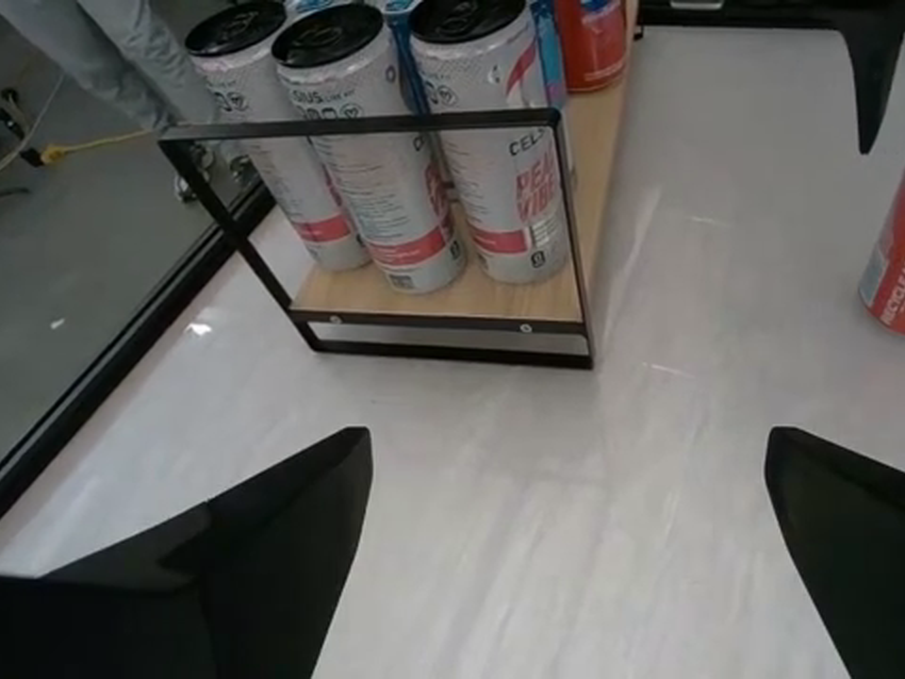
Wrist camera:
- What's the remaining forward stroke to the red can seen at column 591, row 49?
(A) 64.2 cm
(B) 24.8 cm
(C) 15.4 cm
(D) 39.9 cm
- D
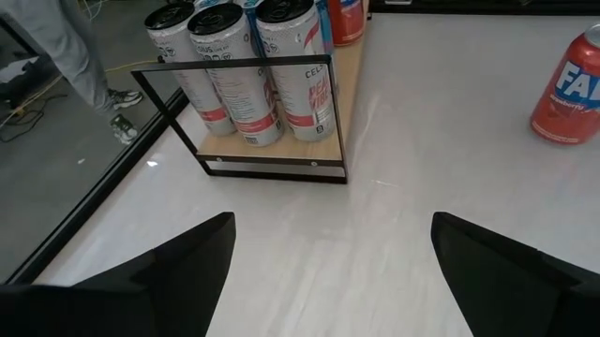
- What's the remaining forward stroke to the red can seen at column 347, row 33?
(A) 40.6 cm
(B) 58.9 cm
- A
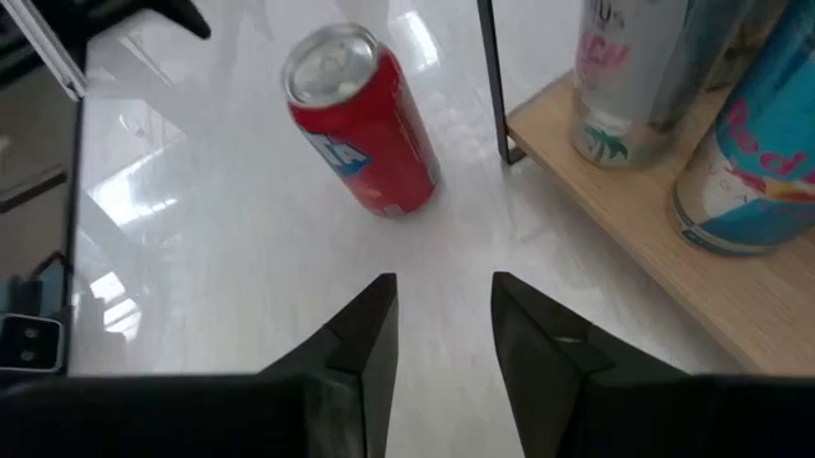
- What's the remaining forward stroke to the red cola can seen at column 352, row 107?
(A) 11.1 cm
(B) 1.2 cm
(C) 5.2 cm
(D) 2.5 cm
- A
